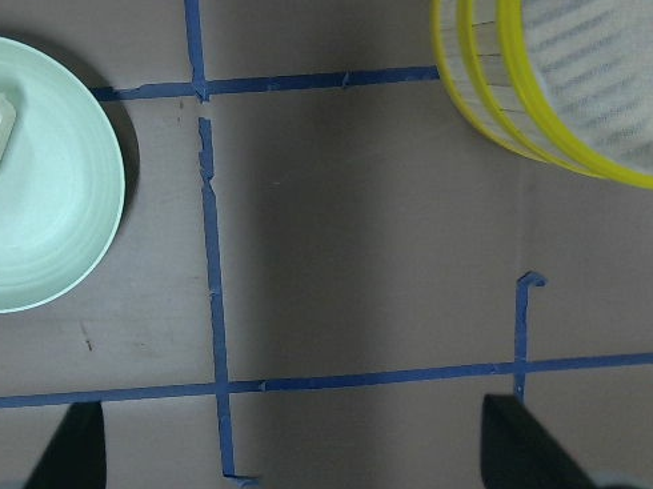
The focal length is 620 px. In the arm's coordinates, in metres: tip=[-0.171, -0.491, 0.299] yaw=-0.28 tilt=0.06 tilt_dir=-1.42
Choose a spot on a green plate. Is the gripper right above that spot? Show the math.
Green plate: pixel (48, 211)
Spot straight below the gripper: (249, 201)
Offset right in the picture: about -0.151 m
Offset up in the picture: about -0.003 m
Picture right, in the arm's axes = (cos(yaw), sin(yaw)) = (cos(-0.28), sin(-0.28)) = (0.961, -0.276)
Picture up, in the arm's axes = (-sin(yaw), cos(yaw)) = (0.276, 0.961)
Move = offset right * picture right + offset up * picture up = -0.151 * (0.961, -0.276) + (-0.003) * (0.276, 0.961) = (-0.146, 0.039) m
Target = tip + move = (-0.171, -0.491) + (-0.146, 0.039) = (-0.317, -0.452) m
Distance to move = sqrt((-0.146)^2 + 0.039^2) = 0.151 m
Lined up (within 0.02 m)? 0.151 >= 0.02, so no
